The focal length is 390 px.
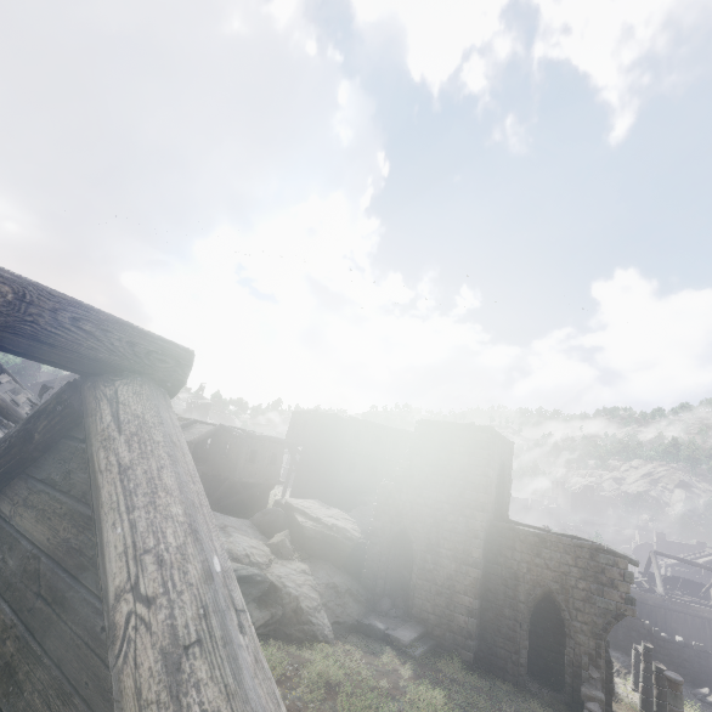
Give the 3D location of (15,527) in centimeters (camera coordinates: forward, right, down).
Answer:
(253, -216, 110)

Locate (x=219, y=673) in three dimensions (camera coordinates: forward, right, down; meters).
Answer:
(1.27, -0.44, 1.02)

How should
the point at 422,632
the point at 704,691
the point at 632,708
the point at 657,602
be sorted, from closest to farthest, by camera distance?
the point at 422,632 → the point at 632,708 → the point at 704,691 → the point at 657,602

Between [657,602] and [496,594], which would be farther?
[657,602]

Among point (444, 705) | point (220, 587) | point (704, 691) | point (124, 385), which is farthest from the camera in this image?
point (704, 691)

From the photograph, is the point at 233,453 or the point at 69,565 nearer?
the point at 69,565

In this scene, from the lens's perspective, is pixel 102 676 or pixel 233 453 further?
pixel 233 453

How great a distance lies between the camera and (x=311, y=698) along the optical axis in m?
11.3

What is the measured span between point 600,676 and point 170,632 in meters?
21.5

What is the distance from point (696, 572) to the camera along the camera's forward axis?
153 feet

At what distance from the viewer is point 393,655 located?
16.0 m

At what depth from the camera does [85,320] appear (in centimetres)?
237

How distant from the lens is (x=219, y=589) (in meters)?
1.54

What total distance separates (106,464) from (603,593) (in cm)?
2104

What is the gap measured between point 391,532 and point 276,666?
9.63 meters

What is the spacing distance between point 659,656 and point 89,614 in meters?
38.1

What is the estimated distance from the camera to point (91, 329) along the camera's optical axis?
238 cm

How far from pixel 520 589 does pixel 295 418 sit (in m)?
24.4

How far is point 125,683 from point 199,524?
600mm

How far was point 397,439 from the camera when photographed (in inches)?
1464

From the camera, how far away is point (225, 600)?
1.52m

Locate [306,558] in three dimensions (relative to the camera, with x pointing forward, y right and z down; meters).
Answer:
(20.48, -2.52, 10.57)

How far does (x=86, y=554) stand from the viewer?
194 centimetres
